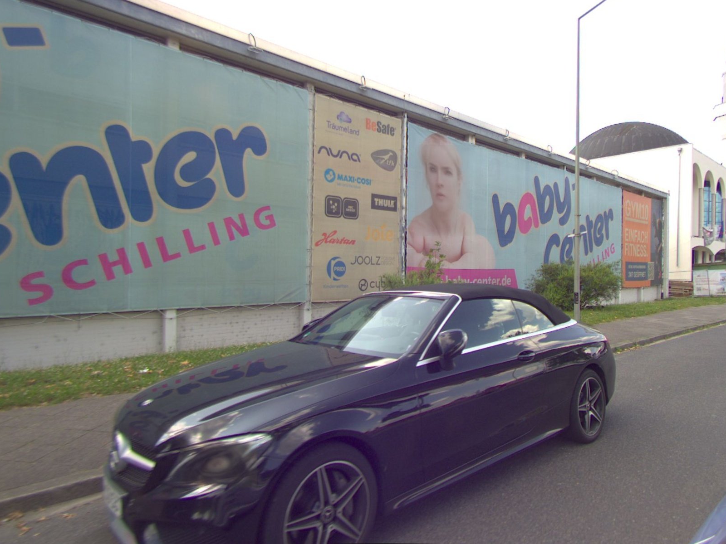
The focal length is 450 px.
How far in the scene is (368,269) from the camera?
572 inches

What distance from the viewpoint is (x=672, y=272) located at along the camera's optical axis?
120ft

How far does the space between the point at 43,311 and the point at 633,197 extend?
30.6 metres

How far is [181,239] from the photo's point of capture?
10936 mm

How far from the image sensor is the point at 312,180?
1324 centimetres

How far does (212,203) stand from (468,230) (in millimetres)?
10124

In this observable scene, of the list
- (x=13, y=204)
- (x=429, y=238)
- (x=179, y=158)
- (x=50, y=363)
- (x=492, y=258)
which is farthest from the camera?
(x=492, y=258)

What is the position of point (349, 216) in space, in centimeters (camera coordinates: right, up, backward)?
(-43, 165, -1401)

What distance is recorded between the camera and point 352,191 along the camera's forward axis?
46.1 ft

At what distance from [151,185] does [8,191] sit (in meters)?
2.55

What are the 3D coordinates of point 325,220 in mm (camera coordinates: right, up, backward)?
(-1100, 1493, -13470)

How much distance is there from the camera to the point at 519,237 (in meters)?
19.9

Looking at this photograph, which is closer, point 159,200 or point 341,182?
point 159,200

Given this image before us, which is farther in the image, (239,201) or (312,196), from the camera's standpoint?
(312,196)

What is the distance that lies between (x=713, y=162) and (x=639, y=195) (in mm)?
18325

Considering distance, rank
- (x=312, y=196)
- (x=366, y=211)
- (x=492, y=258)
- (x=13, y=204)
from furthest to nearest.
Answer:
1. (x=492, y=258)
2. (x=366, y=211)
3. (x=312, y=196)
4. (x=13, y=204)

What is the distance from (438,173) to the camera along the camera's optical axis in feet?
54.3

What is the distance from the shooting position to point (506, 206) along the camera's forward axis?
1926 centimetres

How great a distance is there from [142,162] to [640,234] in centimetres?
2961

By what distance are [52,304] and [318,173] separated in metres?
7.17

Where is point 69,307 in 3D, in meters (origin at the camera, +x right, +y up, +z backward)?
(-6.04, -0.69, -9.60)

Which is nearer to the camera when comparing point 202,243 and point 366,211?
point 202,243

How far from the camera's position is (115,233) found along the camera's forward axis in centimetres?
1007
